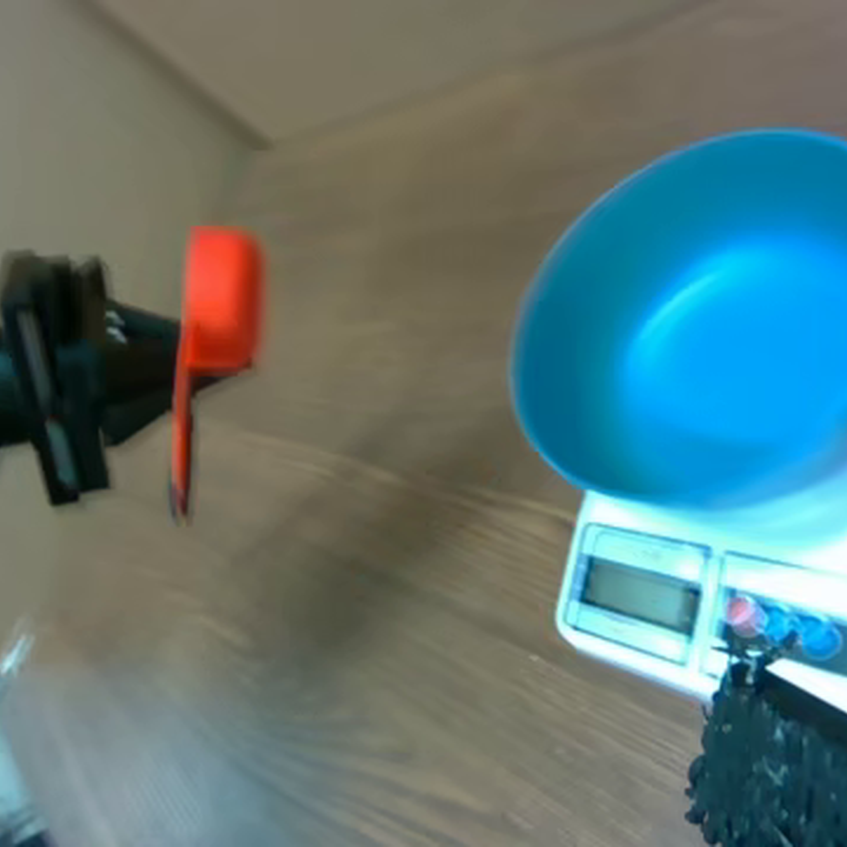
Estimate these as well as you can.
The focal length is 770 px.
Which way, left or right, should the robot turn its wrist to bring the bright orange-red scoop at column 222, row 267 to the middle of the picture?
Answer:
left
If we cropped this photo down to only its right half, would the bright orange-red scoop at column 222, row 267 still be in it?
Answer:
no
